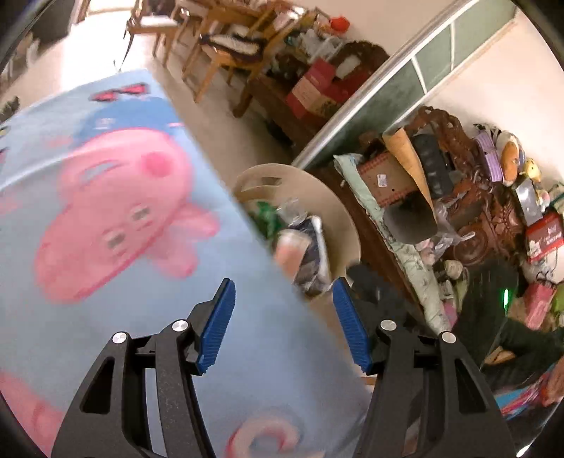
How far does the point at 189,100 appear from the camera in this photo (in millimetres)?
1270

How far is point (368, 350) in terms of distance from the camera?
0.214ft

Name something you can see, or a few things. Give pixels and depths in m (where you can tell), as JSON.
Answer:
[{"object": "cup", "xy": [289, 250]}, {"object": "beige trash basket", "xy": [335, 208], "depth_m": 0.365}, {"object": "carton", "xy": [314, 247], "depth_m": 0.311}]

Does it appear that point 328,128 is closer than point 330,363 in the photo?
No

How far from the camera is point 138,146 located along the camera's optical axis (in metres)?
0.17

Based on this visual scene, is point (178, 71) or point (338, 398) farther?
point (178, 71)

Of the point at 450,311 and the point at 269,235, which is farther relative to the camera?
the point at 450,311

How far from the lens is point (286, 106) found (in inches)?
43.41

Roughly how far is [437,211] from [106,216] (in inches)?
52.43

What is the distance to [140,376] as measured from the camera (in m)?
0.05

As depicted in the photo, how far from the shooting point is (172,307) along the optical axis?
133mm

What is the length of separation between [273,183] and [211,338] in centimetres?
30.5

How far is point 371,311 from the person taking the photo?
84 millimetres

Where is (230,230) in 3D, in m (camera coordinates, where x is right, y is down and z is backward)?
(-0.046, -0.001, -0.185)

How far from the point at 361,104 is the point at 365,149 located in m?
0.34

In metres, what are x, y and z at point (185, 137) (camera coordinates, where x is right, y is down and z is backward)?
(-0.105, -0.101, -0.200)

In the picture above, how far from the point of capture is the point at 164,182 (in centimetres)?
16.8

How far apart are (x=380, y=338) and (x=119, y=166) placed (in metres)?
0.22
